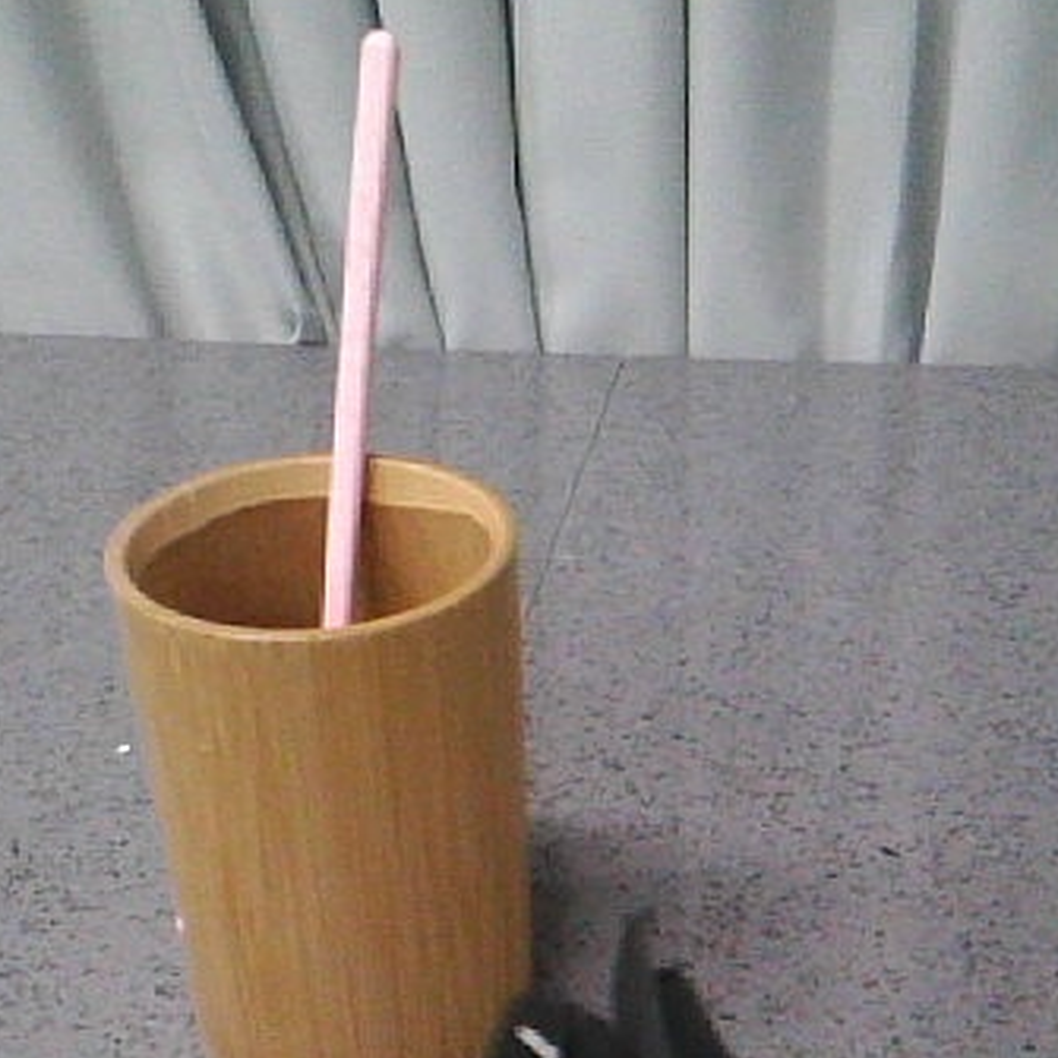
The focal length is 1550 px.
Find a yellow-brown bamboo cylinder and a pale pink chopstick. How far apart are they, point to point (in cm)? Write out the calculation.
Yellow-brown bamboo cylinder: pixel (323, 794), depth ≈ 29.5 cm
Pale pink chopstick: pixel (358, 320), depth ≈ 32.4 cm
Difference in the image plane ≈ 9.7 cm
Depth difference = 32.4 - 29.5 = 2.9 cm
Distance = √(difference in the image plane² + depth difference²) = √(9.7² + 2.9²) = 10.1 cm
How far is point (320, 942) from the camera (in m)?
0.316
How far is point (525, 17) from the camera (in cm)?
67.7
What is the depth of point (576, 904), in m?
0.411
